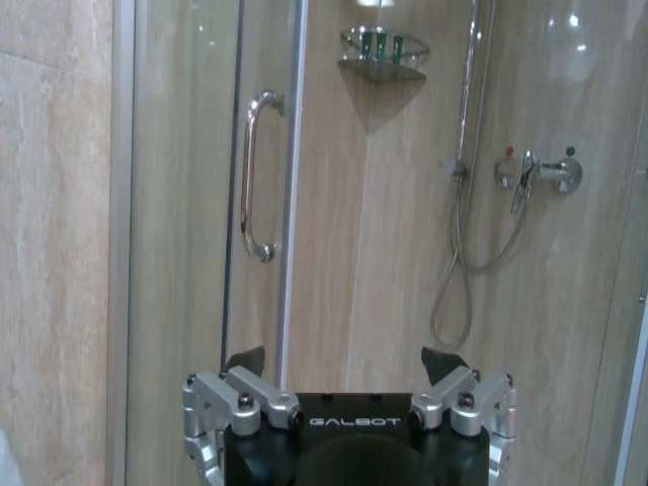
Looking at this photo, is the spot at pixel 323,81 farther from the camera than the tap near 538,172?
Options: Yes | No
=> Yes
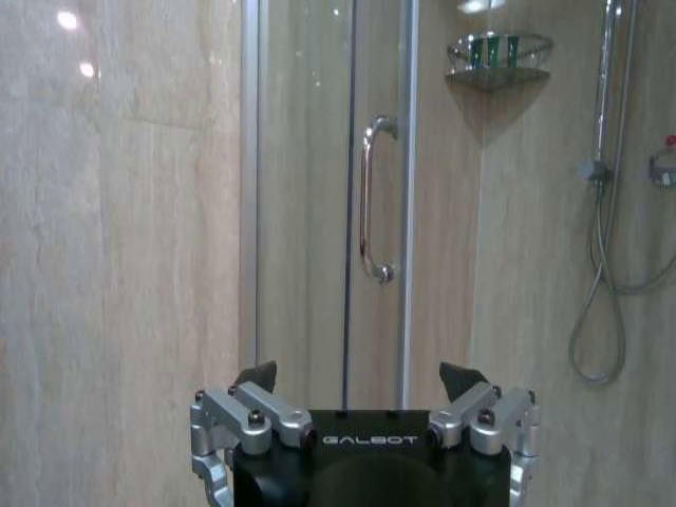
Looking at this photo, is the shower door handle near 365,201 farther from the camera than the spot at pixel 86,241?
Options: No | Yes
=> No
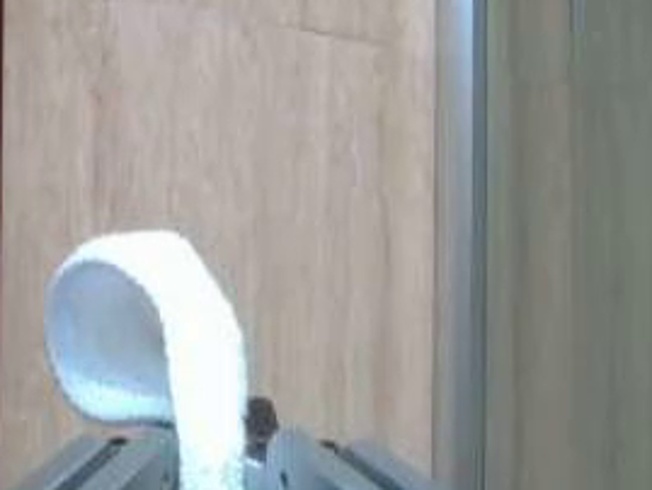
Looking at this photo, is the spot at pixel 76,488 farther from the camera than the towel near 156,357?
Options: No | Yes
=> No
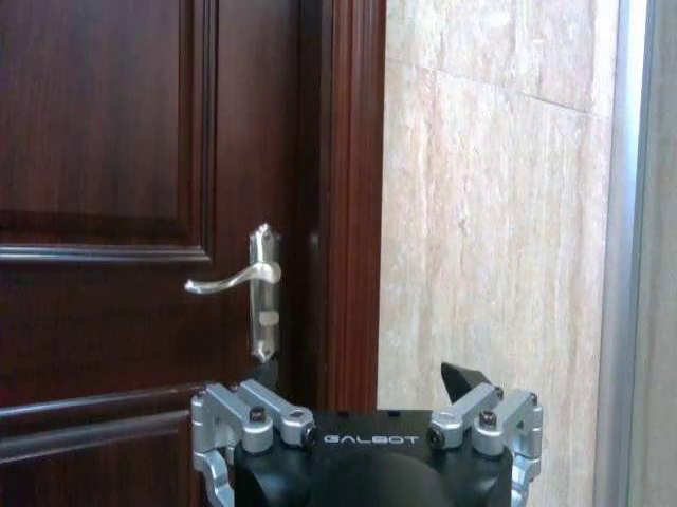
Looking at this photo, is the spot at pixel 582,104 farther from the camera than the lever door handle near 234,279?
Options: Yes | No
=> Yes
